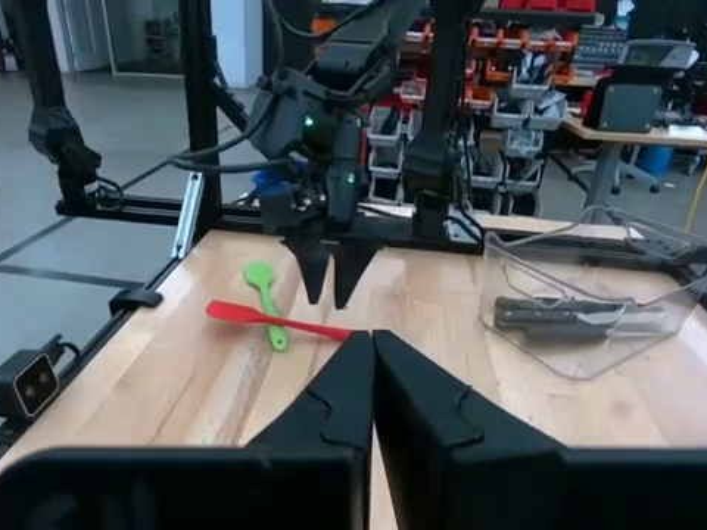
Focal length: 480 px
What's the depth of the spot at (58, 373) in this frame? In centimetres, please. 46.4 centimeters.
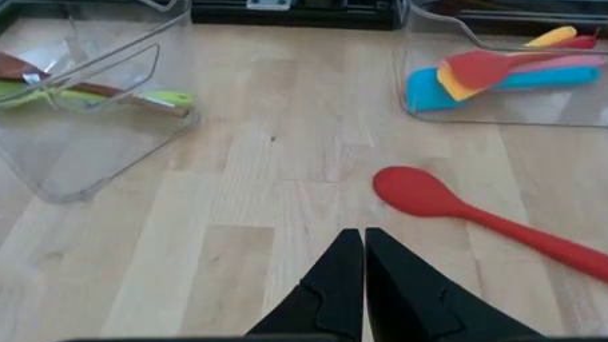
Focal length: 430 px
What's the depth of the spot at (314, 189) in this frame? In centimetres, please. 33.6 centimeters.
